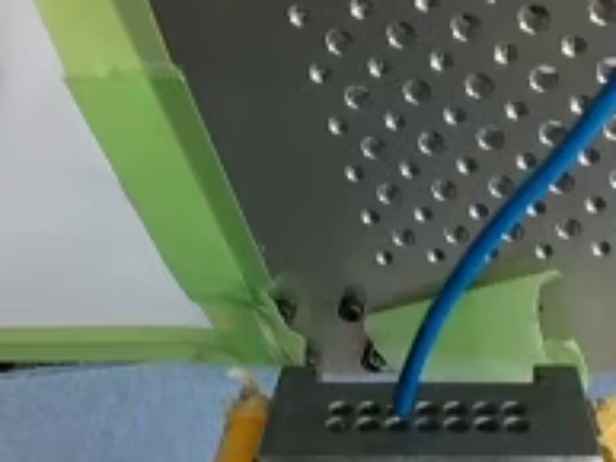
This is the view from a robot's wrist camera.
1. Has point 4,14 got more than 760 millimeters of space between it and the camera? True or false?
false
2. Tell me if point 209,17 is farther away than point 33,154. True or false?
false
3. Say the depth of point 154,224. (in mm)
The distance from the camera to point 154,224 is 387 millimeters.
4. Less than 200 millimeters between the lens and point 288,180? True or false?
false
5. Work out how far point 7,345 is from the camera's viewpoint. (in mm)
The scene depth at point 7,345 is 482 millimeters.
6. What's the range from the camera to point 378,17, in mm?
The scene depth at point 378,17 is 295 millimeters.
